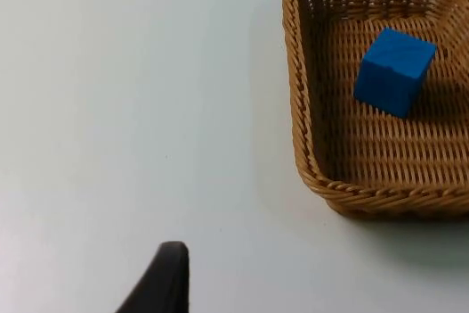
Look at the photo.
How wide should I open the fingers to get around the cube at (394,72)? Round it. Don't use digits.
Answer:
two inches
